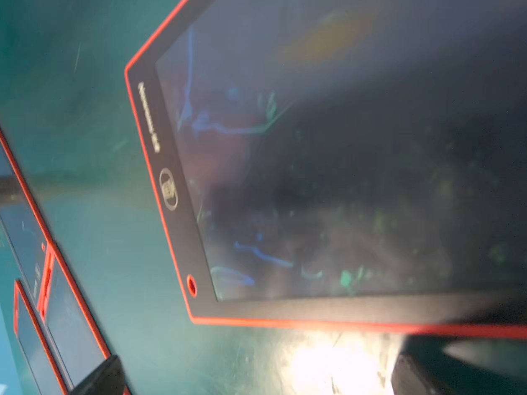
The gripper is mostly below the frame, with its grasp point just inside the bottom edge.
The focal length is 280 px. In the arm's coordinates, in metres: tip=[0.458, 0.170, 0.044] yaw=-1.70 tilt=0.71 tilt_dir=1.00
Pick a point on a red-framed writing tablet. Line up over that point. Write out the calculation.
Red-framed writing tablet: pixel (370, 176)
Where the gripper would land: (308, 337)
Gap right in the picture ≈ 0.021 m
Gap up in the picture ≈ 0.063 m
Picture right, in the arm's axes = (cos(yaw), sin(yaw)) = (cos(-1.70), sin(-1.70)) = (-0.129, -0.992)
Picture up, in the arm's axes = (-sin(yaw), cos(yaw)) = (0.992, -0.129)
Move = gap right · picture right + gap up · picture up = 0.021 · (-0.129, -0.992) + 0.063 · (0.992, -0.129) = (0.060, -0.029) m
New position = tip + move = (0.458, 0.170) + (0.060, -0.029) = (0.518, 0.141) m
Distance to move = √(0.060² + (-0.029)²) = 0.067 m
Lined up before the move (within 0.02 m)? 0.067 ≥ 0.02, so no
